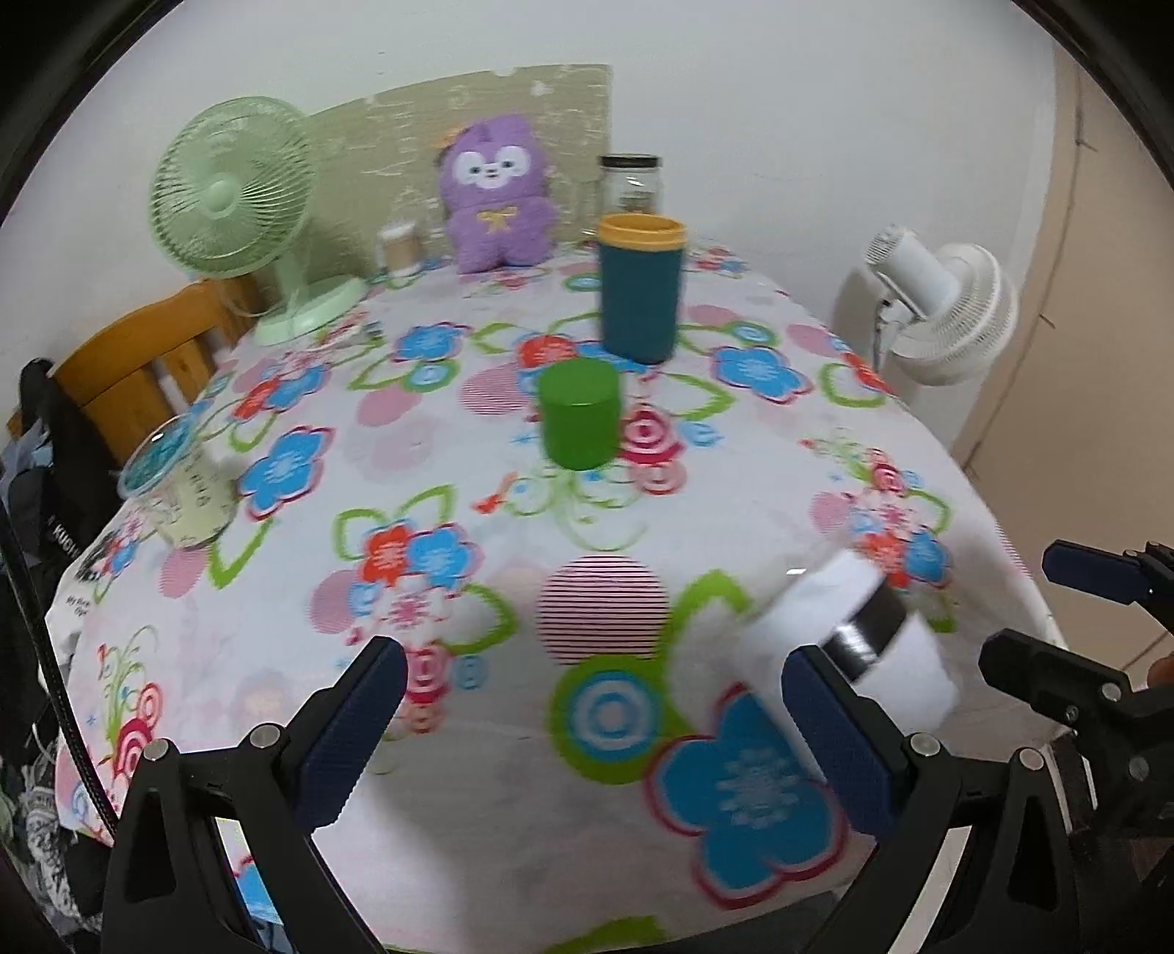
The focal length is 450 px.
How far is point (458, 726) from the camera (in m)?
0.165
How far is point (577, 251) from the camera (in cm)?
53.9
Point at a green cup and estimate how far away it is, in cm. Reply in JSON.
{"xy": [580, 415], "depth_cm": 23.2}
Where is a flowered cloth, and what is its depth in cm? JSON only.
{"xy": [470, 514], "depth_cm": 23.9}
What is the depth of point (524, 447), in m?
0.273
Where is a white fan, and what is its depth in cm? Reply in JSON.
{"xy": [947, 309], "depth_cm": 49.6}
